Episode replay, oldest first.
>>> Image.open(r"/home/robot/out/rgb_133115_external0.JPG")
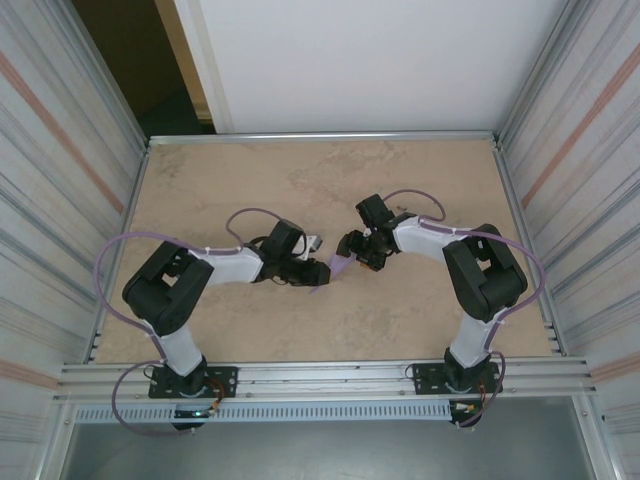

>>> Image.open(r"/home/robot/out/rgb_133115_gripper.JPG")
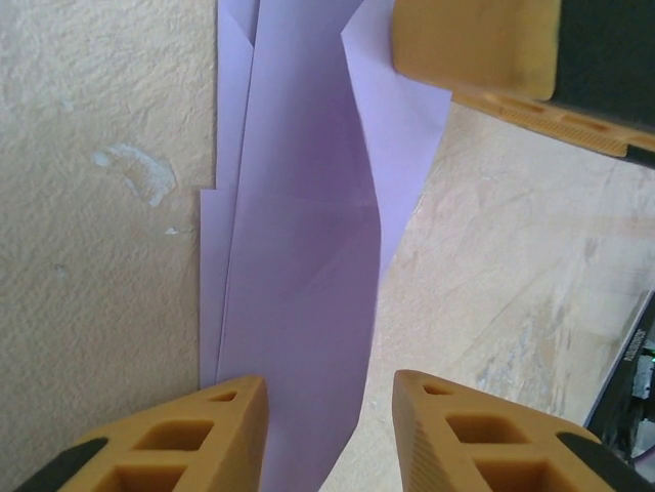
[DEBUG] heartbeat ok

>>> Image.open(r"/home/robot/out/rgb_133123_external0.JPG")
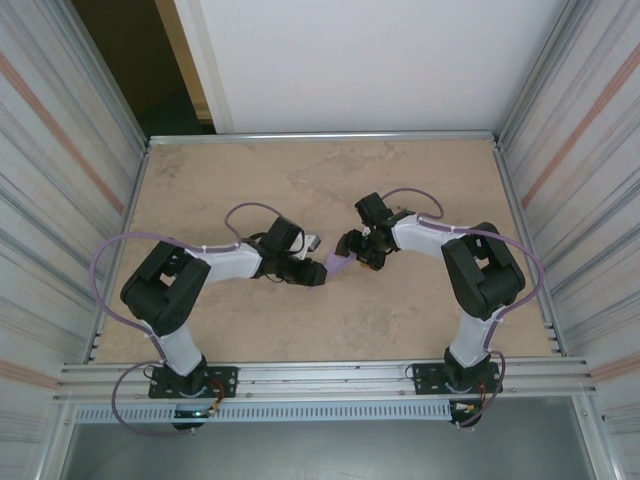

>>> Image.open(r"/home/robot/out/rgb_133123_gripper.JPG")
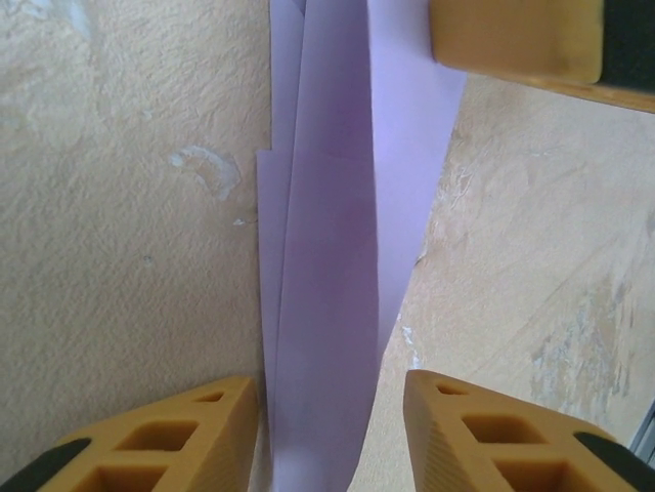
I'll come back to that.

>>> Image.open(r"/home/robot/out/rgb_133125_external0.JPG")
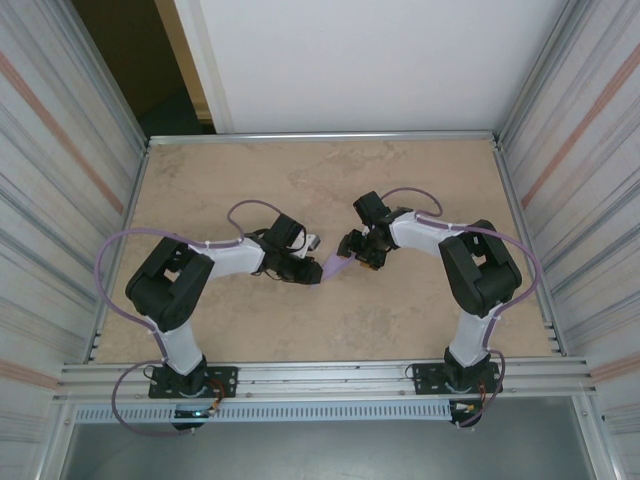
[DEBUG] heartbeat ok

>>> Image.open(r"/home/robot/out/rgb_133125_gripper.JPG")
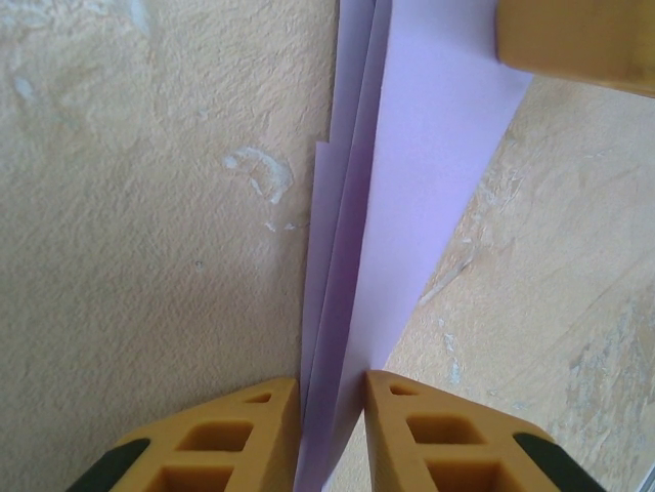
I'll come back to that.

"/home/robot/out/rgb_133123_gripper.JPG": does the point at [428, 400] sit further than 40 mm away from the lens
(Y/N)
Y.
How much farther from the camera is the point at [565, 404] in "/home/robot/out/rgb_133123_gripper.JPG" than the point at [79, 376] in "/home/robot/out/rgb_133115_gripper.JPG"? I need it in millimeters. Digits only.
122
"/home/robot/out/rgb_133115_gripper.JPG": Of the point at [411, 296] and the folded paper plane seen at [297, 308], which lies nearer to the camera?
folded paper plane seen at [297, 308]
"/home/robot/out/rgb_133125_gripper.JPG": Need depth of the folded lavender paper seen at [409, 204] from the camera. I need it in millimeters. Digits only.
97
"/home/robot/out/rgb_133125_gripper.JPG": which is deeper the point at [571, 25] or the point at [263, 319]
point at [263, 319]
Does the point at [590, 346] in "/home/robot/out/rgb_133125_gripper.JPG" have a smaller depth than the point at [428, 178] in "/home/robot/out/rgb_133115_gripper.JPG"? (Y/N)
N.
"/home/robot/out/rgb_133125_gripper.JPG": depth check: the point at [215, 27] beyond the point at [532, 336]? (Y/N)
N.
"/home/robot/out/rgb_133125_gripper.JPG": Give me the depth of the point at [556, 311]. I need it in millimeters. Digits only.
154
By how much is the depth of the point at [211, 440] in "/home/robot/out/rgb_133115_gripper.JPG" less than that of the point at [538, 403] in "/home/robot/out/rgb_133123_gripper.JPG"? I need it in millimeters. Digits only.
115
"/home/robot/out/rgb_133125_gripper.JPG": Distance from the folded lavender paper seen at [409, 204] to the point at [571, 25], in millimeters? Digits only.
46
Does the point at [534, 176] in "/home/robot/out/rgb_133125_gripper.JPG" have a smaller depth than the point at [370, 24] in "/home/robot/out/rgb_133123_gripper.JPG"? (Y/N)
N.
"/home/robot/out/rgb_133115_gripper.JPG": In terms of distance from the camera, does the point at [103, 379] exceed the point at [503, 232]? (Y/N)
N.
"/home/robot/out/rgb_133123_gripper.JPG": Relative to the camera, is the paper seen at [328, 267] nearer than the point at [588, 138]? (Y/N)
Y.
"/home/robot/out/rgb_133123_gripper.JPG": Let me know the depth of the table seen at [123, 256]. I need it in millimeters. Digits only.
77
